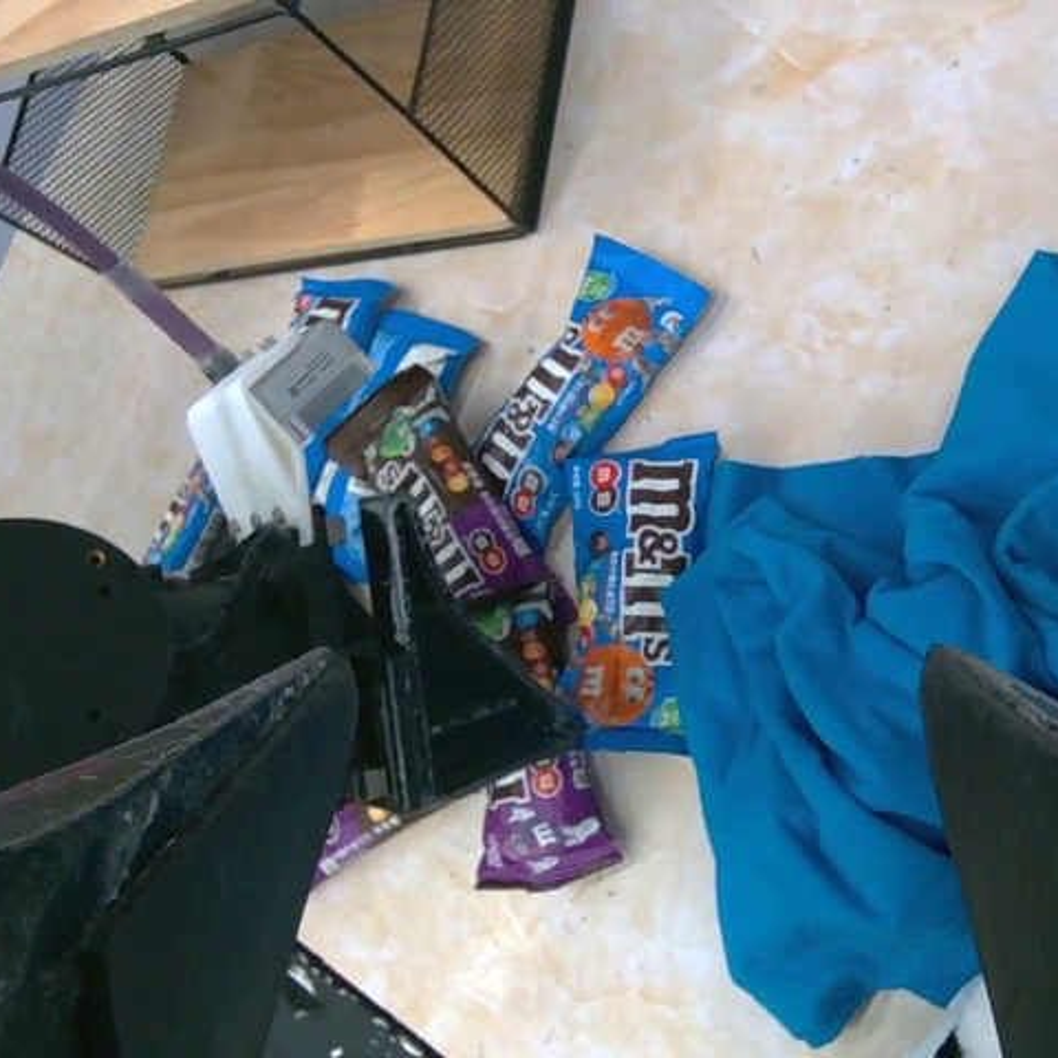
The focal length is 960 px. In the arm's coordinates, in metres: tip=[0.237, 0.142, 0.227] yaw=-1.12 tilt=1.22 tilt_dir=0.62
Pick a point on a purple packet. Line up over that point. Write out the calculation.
Purple packet: pixel (554, 847)
Going straight down, the gripper lands at: (861, 751)
Error right in the picture: about -0.134 m
Error up in the picture: about -0.027 m
Picture right, in the arm's axes = (cos(yaw), sin(yaw)) = (cos(-1.12), sin(-1.12)) = (0.436, -0.900)
Picture up, in the arm's axes = (-sin(yaw), cos(yaw)) = (0.900, 0.436)
Move = error right * picture right + error up * picture up = -0.134 * (0.436, -0.900) + (-0.027) * (0.900, 0.436) = (-0.083, 0.109) m
Goal = tip + move = (0.237, 0.142) + (-0.083, 0.109) = (0.154, 0.251) m
Distance to move = sqrt((-0.083)^2 + 0.109^2) = 0.137 m
Lined up to begin with (within 0.02 m)? 0.137 >= 0.02, so no
